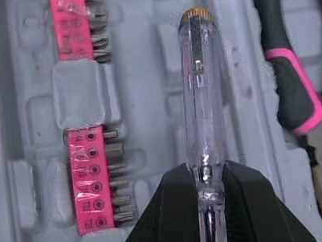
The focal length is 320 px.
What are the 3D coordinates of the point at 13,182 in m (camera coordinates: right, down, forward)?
(-0.064, 0.027, 0.138)

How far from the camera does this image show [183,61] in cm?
11.3

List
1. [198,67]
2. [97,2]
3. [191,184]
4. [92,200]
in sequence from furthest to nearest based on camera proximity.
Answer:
[97,2]
[92,200]
[198,67]
[191,184]

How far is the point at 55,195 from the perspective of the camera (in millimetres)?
138

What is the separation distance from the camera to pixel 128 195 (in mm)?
143

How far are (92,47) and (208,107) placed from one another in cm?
7.4

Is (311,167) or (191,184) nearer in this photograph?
(191,184)

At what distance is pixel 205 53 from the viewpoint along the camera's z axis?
10.8 cm

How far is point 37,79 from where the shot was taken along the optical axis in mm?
161

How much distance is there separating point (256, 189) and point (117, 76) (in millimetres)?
105

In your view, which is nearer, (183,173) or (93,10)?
(183,173)

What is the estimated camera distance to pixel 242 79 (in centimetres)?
14.6

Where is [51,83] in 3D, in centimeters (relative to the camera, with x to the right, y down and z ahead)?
(-4.9, -1.7, 14.6)

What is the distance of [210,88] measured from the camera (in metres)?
0.105

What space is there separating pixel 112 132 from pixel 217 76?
0.060 meters

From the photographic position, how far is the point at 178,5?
16.7cm

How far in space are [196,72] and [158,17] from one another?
0.072m
